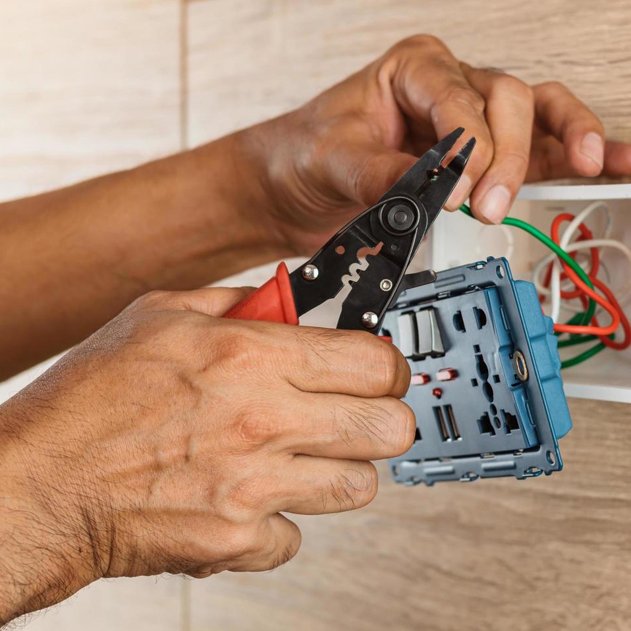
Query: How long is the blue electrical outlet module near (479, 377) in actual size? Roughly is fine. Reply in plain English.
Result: The estimate for the length of the blue electrical outlet module near (479, 377) is 68 millimetres.
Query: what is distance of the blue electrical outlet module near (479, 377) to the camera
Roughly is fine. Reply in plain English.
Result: The range from the camera to the blue electrical outlet module near (479, 377) is 417 millimetres.
